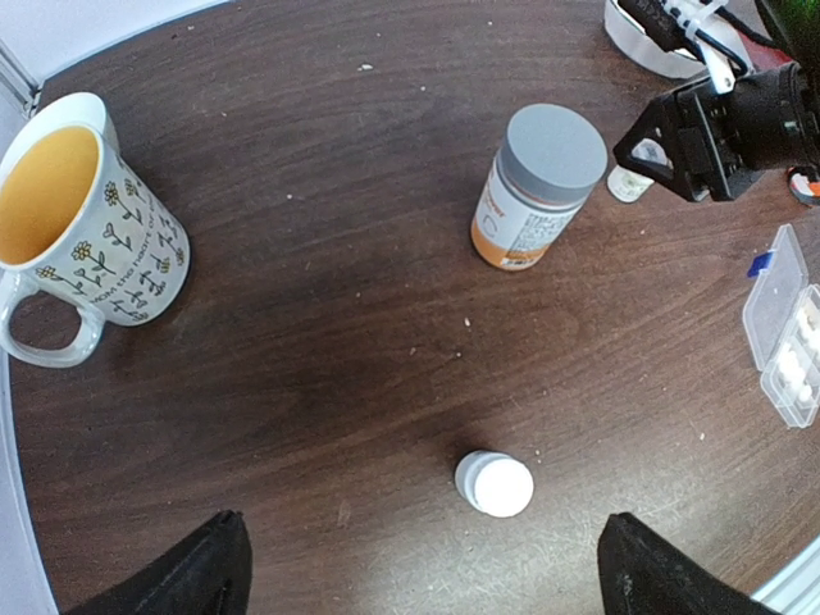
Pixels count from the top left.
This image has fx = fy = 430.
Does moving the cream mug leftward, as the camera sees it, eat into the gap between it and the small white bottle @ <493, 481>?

no

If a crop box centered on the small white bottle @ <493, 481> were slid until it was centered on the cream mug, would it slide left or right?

left

